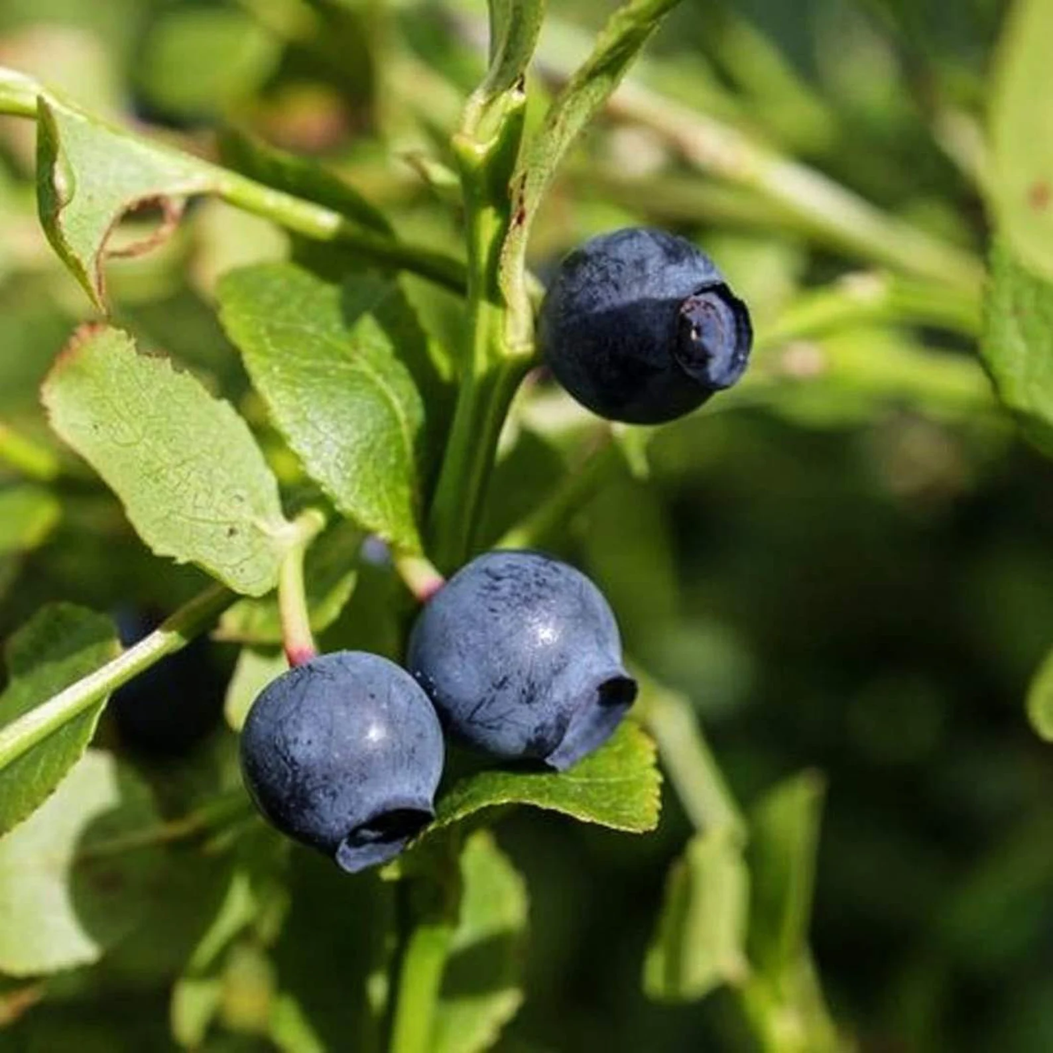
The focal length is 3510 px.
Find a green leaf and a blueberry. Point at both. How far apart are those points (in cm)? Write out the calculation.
Green leaf: at (336, 386), depth ≈ 13.9 cm
Blueberry: at (522, 659), depth ≈ 12.8 cm
Offset in the image plane ≈ 1.3 cm
Depth offset = 13.9 - 12.8 = 1.1 cm
Total distance = √(offset in the image plane² + depth offset²) = √(1.3² + 1.1²) = 1.7 cm
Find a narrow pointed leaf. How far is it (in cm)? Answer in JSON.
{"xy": [105, 185], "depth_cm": 13.8}
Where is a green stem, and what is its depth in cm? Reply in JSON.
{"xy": [475, 378], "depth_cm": 13.4}
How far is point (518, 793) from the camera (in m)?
0.129
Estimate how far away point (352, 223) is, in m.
0.147
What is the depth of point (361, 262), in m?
0.148
